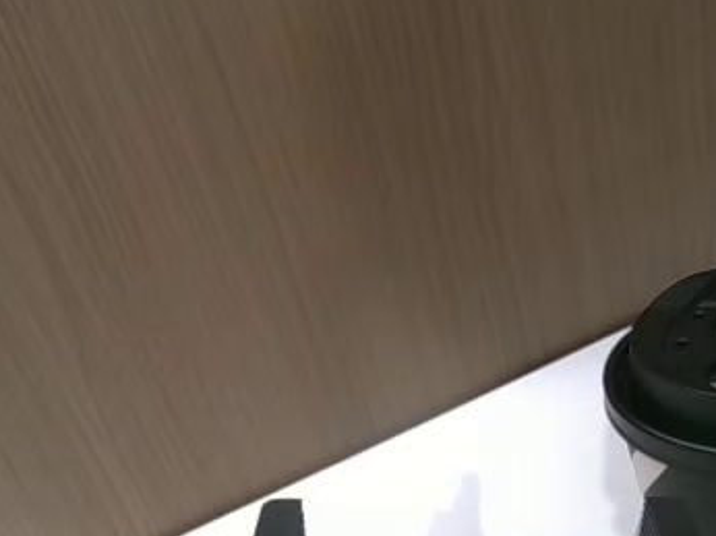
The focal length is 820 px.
The point at column 249, row 528 has a depth from the camera of 0.377m.
Going straight from the point at column 621, row 183 to the point at column 491, row 210 covers 0.079m.
The distance between the lens and the point at column 315, row 437 is 0.400m.
The camera sees the point at column 493, row 69 at a depth of 0.380m.
The depth of the point at column 396, row 363 is 0.405m.
Seen from the camera, the point at column 621, row 183 lies at a depth of 0.424m.
